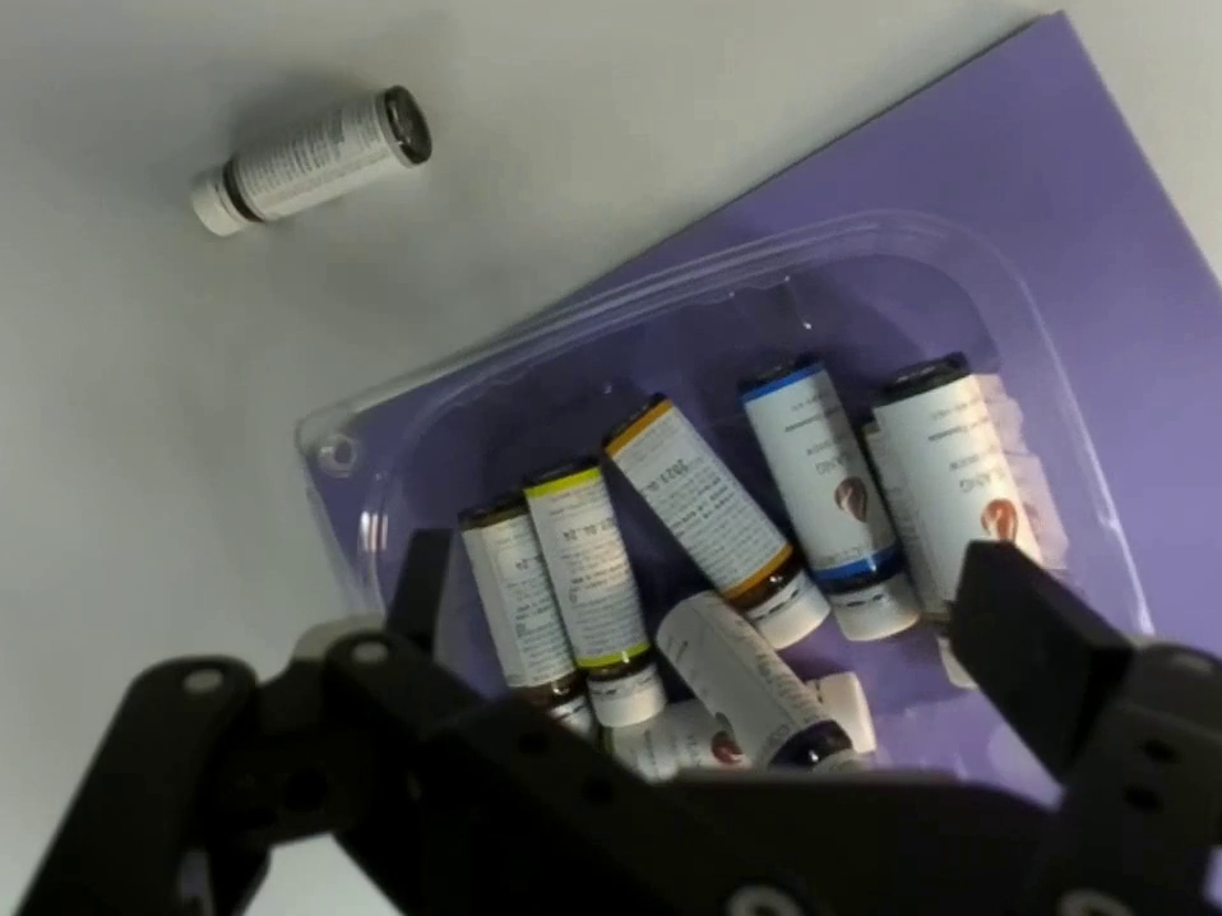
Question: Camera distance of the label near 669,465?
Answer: 26.0 cm.

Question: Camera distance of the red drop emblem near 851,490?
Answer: 24.6 cm.

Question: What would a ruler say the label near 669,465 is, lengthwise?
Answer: 5.6 cm.

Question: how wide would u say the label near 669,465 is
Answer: 2.3 cm.

